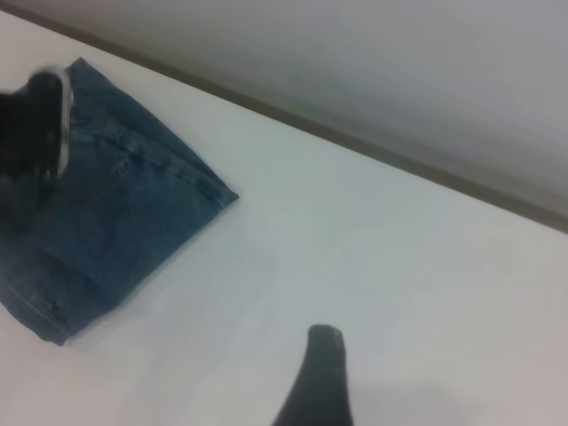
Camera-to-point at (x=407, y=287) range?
The depth is 56.9 cm.
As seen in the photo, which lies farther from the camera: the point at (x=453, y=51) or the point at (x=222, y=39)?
The farther one is the point at (x=222, y=39).
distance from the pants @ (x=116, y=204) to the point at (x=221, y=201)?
approx 11.4 cm
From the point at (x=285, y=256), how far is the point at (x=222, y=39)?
Approximately 27.8 cm.
